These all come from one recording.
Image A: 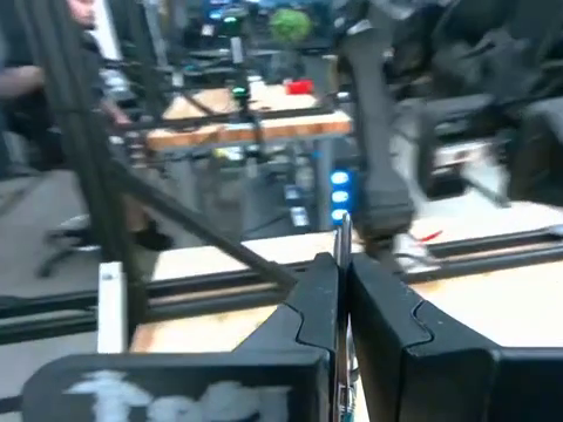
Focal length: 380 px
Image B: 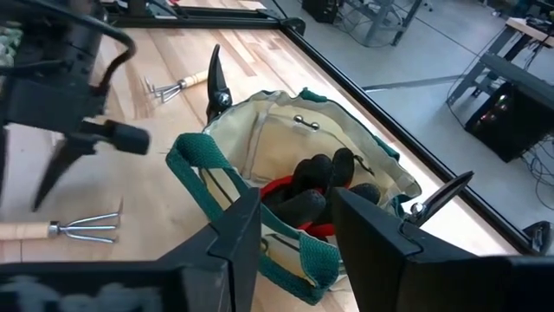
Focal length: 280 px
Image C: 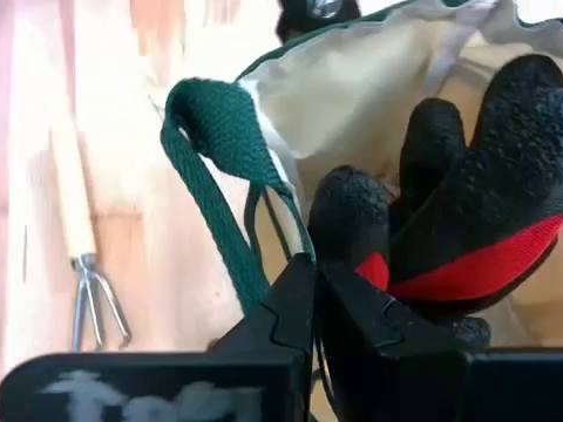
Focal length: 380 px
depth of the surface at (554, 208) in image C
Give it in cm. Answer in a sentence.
The surface at (554, 208) in image C sits about 10.1 cm away.
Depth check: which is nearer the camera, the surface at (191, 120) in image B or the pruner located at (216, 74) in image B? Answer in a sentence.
That would be the pruner located at (216, 74) in image B.
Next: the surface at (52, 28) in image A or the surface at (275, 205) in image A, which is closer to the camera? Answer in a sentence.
The surface at (52, 28) in image A is closer to the camera.
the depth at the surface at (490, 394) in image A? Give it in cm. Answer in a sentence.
The depth is 3.6 cm.
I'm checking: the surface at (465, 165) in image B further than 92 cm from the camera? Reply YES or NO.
YES
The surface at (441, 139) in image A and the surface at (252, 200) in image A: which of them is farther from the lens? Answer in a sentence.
I'd go with the surface at (252, 200) in image A.
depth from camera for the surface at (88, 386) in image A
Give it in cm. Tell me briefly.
3.6 cm or so.
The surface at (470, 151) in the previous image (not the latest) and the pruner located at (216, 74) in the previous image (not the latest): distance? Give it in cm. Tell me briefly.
~255.8 cm
